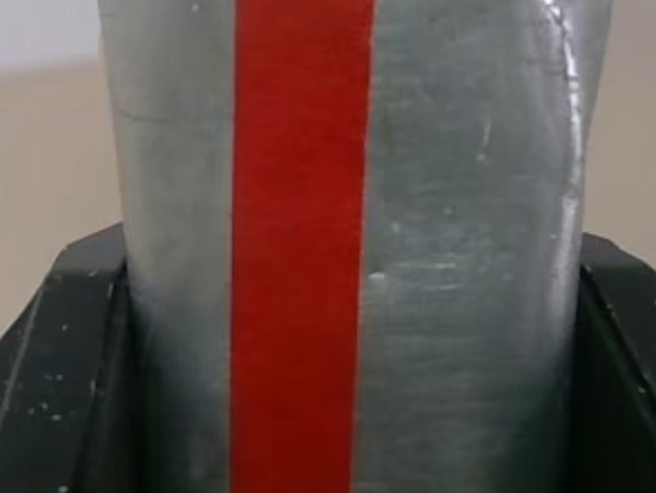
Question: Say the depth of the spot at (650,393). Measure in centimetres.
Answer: It's 6.6 centimetres away.

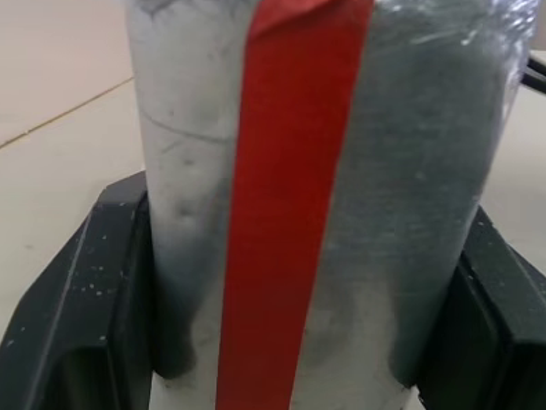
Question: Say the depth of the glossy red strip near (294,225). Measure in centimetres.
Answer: It's 5.9 centimetres away.

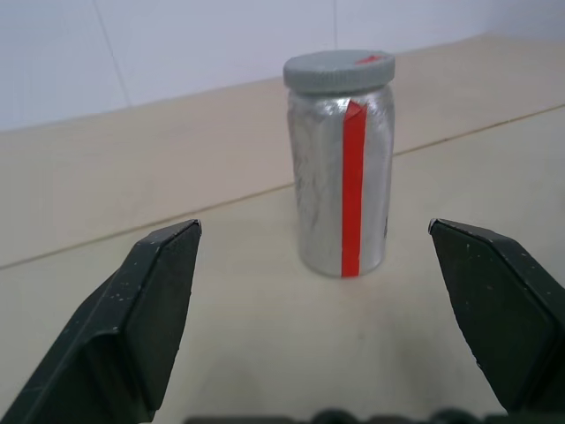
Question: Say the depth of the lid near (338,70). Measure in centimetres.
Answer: It's 13.8 centimetres away.

